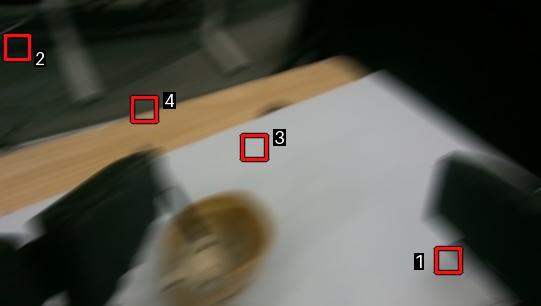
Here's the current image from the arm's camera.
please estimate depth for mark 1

1.0 feet

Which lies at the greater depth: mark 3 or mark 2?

mark 2

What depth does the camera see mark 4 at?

4.0 feet

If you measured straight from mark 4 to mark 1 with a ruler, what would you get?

4.0 feet

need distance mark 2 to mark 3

5.3 feet

